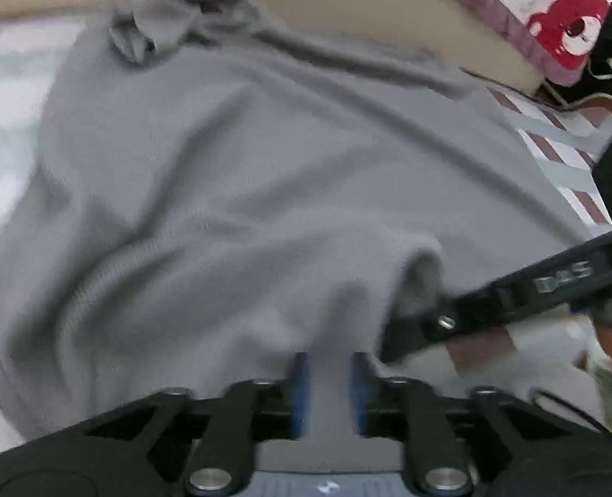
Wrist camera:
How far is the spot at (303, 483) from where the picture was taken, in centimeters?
That's 5.8 centimeters.
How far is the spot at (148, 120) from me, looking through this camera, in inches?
I'd say 10.5 inches.
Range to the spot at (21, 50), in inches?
The spot at (21, 50) sits about 11.9 inches away.
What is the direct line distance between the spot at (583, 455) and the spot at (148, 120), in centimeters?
That's roughly 30.1 centimeters.
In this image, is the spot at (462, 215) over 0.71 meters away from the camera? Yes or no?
no
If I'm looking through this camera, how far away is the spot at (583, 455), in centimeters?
Depth: 5.6 centimeters.
